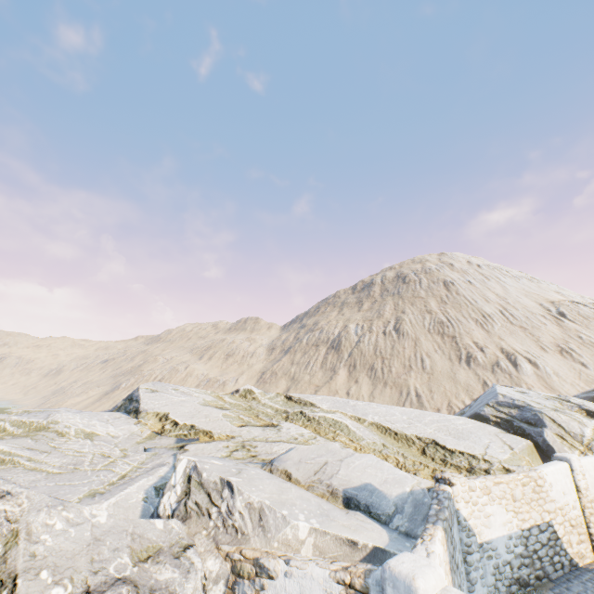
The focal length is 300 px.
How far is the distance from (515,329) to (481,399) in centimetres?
4078

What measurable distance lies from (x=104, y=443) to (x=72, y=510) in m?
6.75

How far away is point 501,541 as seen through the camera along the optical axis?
29.7ft

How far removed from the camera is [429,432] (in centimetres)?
1510

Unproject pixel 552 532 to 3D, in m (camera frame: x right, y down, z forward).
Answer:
(8.62, 7.93, 10.01)

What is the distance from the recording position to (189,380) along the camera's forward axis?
230 feet

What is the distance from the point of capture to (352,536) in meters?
6.14

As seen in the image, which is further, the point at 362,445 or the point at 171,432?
the point at 362,445

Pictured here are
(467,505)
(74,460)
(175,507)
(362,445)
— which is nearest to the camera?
(175,507)

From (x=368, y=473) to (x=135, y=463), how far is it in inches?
292

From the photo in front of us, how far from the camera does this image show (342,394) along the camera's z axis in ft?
164

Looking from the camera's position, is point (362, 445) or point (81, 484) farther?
point (362, 445)

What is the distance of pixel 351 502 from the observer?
7938 mm

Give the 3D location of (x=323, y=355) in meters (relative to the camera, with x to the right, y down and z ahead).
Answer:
(5.77, 12.86, 64.81)

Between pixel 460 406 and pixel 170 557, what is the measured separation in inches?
1730

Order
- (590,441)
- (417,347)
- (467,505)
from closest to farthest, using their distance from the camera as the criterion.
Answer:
(467,505) < (590,441) < (417,347)

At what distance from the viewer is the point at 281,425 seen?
13734 millimetres

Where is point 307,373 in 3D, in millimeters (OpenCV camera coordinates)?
(2179, 15630, 60625)

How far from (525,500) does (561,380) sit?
4253 cm

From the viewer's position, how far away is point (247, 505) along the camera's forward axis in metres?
6.07

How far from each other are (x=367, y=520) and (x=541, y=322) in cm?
6547

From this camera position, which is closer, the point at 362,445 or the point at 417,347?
the point at 362,445

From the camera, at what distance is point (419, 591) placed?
399cm
